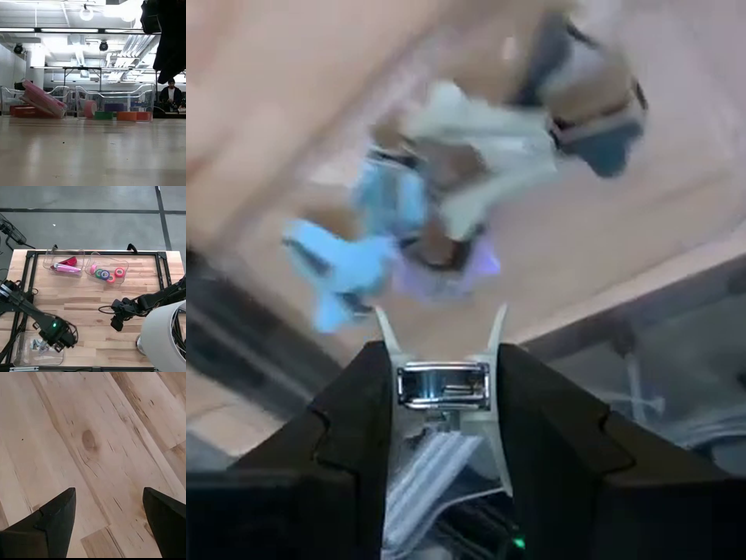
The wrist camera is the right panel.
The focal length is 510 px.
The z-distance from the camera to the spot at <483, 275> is 261 mm.
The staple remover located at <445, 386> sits 96 mm from the camera.
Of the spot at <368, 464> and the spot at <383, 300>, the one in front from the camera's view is the spot at <368, 464>.
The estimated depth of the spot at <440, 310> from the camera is 280 mm.
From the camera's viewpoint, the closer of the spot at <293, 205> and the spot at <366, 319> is the spot at <293, 205>.
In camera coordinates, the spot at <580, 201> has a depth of 227 mm.
